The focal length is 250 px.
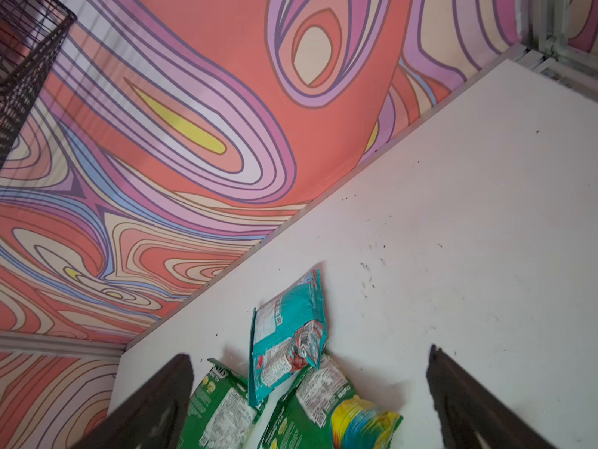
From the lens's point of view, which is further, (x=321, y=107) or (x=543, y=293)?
(x=321, y=107)

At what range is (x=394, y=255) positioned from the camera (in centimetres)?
33.7

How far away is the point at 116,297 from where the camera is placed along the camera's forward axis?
648mm

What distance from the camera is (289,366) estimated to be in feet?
1.07

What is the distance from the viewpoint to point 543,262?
0.24 meters

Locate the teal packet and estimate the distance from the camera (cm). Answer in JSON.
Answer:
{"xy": [287, 338], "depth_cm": 35.8}

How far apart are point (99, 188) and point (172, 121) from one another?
184 mm

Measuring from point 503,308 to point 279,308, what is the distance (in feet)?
0.92

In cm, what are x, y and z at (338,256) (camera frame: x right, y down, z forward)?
(6.2, 4.8, 39.9)

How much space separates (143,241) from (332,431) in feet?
1.58

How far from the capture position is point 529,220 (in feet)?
0.84

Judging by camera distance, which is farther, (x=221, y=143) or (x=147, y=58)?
(x=221, y=143)

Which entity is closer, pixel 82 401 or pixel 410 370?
pixel 410 370

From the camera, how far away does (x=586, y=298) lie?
0.21 metres

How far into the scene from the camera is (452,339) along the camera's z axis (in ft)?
0.85

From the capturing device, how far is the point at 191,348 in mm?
557

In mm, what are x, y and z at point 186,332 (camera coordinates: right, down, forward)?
(-261, 236, 595)

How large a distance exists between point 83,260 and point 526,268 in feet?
2.44
